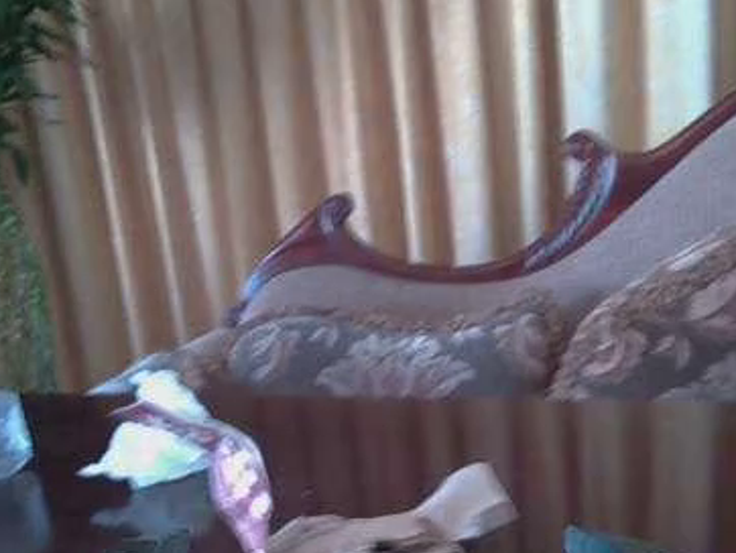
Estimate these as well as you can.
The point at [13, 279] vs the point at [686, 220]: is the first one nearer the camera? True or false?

False

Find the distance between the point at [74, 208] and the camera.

2.80 meters

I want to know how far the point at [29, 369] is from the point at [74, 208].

0.82 meters

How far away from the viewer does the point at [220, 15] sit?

2.49 meters

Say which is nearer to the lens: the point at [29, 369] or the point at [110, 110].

The point at [29, 369]

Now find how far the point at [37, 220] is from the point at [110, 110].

0.49 meters

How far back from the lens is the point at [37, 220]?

2.82 meters

